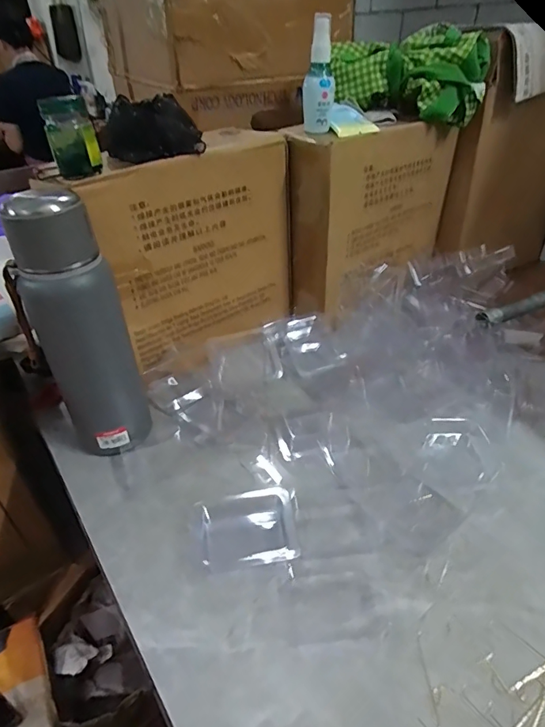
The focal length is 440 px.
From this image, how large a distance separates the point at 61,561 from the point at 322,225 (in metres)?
0.678

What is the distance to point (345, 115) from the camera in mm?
575

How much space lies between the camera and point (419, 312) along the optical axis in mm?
637

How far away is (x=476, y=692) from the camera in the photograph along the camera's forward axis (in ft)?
1.013

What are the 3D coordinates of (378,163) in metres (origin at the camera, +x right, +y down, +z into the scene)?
(0.141, -0.266, 0.584)

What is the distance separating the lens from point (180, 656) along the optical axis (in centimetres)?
33.4

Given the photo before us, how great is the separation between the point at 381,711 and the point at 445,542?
14.8 cm

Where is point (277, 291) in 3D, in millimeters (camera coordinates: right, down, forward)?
(7, -109, 661)

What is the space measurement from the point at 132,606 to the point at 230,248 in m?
0.417

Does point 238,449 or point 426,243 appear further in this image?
point 426,243

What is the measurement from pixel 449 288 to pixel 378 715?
1.790 feet

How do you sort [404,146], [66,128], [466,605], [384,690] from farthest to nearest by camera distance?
[404,146]
[66,128]
[466,605]
[384,690]

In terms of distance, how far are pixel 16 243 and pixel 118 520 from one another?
0.273 metres

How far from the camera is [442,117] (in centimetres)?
62.1

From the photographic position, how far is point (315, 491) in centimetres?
44.8

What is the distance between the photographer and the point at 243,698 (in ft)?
1.026

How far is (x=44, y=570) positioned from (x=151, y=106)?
0.706 meters

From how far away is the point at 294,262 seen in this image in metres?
0.652

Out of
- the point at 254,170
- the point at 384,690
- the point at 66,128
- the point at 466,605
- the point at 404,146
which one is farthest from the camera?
the point at 404,146

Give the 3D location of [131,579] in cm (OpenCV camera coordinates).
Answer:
(-12.4, 19.0, 38.6)

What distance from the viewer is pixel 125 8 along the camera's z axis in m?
0.787

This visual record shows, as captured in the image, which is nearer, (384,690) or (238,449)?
(384,690)

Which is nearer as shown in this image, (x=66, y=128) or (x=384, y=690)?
(x=384, y=690)
